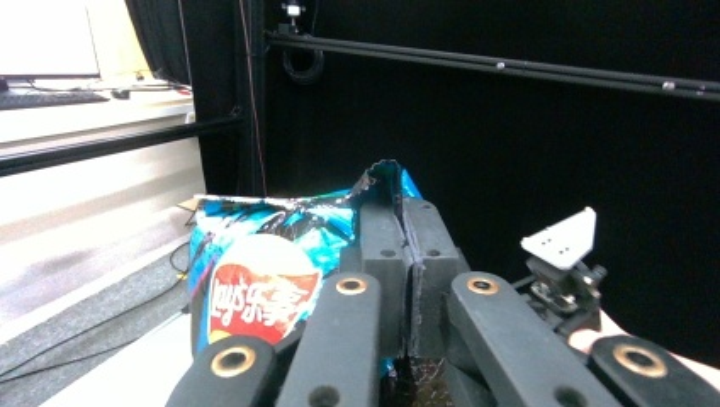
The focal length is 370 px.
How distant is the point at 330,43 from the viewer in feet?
4.409

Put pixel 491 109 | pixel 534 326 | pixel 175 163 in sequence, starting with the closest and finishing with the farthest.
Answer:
pixel 534 326 < pixel 491 109 < pixel 175 163

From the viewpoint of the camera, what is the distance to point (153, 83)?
1.799 metres

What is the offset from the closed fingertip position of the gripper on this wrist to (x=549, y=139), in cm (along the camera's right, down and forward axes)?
(57.7, -20.6, 102.5)

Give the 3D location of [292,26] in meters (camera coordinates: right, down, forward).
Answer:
(-0.253, -0.668, 1.378)

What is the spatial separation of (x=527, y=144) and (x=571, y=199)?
0.219 metres

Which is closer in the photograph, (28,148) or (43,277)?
(28,148)

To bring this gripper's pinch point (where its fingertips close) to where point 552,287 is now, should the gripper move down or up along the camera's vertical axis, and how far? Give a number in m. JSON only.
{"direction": "down", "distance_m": 0.078}

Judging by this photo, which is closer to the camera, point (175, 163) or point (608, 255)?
point (608, 255)

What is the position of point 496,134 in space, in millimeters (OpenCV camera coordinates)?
(446, -227, 1205)

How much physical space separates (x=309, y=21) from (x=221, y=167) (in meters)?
0.649

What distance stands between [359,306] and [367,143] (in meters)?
1.392

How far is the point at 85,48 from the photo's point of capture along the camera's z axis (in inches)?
59.72

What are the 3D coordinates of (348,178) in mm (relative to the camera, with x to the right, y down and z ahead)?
(-47, -103, 1516)

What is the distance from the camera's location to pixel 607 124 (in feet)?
3.477

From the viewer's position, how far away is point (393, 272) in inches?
3.19

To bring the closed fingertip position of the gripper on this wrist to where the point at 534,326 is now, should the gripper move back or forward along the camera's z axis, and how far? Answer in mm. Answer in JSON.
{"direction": "back", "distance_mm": 51}

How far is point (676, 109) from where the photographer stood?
98.4cm

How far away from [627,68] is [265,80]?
118.8cm

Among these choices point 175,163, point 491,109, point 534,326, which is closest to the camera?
point 534,326

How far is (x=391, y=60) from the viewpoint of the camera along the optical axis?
50.84 inches

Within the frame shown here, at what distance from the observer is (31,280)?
4.657 feet

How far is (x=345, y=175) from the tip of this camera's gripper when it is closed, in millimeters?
1415

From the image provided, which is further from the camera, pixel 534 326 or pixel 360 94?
pixel 360 94

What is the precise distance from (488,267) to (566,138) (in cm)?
51.4

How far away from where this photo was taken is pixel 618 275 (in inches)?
45.52

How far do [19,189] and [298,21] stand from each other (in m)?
1.098
